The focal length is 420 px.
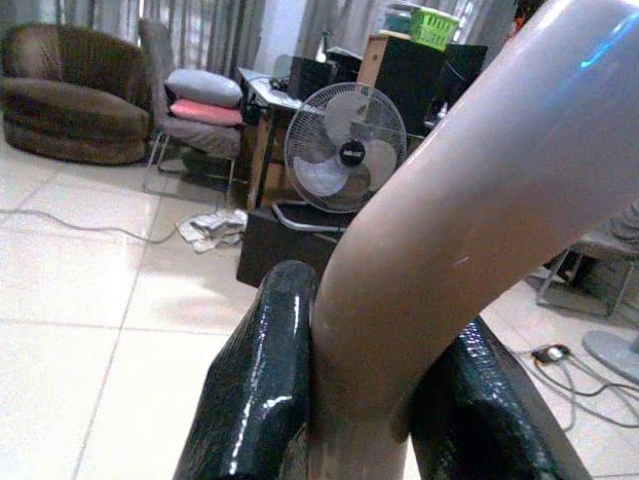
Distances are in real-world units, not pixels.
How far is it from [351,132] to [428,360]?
4.444 feet

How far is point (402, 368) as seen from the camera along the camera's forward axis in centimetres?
6.1

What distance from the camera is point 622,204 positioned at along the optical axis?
76 mm

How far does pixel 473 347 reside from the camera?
2.46 inches

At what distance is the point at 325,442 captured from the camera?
7.3cm

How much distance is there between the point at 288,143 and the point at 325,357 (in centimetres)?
131.2

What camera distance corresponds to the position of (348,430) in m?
0.070

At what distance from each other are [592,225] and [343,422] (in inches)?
2.25

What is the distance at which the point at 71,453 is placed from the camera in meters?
0.862

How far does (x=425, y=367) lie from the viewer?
0.207 feet

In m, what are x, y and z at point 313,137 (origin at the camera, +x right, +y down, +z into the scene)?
(-0.019, -0.333, 1.347)

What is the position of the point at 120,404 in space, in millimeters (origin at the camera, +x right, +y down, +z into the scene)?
(-470, 389, 977)

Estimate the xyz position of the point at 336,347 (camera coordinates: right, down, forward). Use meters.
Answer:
(0.003, 0.016, 0.063)

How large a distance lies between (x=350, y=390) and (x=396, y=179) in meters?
0.033

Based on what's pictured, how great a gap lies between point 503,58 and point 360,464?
0.248ft

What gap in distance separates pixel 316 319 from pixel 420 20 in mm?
1637

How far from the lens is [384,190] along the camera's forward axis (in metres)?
0.063

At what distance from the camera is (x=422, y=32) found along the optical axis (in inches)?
57.46
